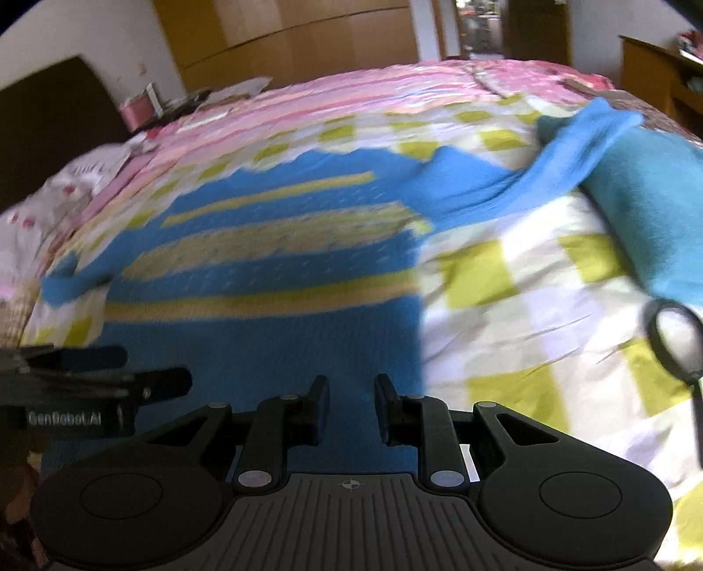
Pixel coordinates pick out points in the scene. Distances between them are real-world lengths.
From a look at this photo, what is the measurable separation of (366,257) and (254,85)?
1.552m

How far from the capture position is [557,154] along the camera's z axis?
0.239 metres

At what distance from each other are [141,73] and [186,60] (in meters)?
0.461

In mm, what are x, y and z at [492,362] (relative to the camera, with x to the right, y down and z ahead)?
(87, 36, 188)

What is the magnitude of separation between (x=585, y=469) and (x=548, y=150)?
0.967ft

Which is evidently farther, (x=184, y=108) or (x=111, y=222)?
(x=184, y=108)

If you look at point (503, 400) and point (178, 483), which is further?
point (503, 400)

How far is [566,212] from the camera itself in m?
0.256

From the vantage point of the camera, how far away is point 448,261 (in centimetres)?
24.5

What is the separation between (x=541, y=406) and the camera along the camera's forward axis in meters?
0.161

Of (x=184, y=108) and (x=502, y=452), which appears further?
(x=184, y=108)

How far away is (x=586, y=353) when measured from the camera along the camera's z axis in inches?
6.76

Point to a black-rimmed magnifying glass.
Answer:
[677,347]

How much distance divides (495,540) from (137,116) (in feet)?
6.279

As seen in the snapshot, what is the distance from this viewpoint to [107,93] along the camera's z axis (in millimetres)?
1003

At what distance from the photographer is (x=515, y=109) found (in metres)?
0.467

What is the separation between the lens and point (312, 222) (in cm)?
30.3

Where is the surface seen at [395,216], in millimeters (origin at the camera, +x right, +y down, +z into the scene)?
(38, -77, 279)
